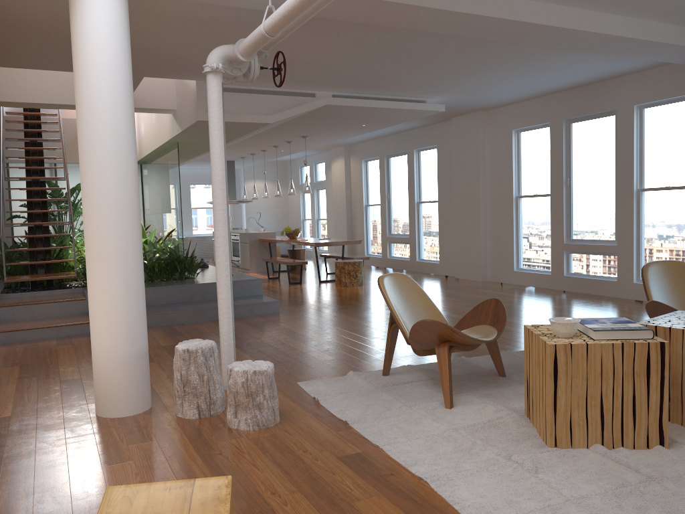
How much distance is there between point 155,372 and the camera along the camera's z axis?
14.9ft

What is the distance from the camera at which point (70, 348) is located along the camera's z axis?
218 inches

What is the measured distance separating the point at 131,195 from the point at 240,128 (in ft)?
13.4

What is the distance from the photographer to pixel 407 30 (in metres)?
5.07

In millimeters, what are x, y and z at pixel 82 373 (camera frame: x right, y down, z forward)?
(-2016, 900, 4603)

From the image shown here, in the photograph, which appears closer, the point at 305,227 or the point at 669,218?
the point at 669,218

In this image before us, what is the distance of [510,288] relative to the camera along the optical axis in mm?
8587

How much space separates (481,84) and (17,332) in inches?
234

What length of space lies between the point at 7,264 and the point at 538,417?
6.76m

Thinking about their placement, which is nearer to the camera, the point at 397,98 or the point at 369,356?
the point at 369,356

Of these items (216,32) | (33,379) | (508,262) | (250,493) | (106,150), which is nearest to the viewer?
(250,493)

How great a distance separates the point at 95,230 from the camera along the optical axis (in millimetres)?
3457

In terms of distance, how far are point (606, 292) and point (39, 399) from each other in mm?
6519

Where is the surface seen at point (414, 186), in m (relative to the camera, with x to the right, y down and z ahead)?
(1.38, -1.35, 11.35)

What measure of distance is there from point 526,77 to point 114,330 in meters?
5.66

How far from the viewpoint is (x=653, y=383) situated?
278 cm

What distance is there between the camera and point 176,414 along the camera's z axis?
3526 millimetres

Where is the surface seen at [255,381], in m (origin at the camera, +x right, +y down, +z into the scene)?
(-0.48, 0.68, 3.24)

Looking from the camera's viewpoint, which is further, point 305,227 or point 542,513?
point 305,227

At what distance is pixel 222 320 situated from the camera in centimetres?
398

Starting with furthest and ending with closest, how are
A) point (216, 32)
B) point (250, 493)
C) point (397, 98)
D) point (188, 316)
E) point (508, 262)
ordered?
1. point (508, 262)
2. point (397, 98)
3. point (188, 316)
4. point (216, 32)
5. point (250, 493)

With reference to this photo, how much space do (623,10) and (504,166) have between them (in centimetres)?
416

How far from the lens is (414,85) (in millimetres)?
7287
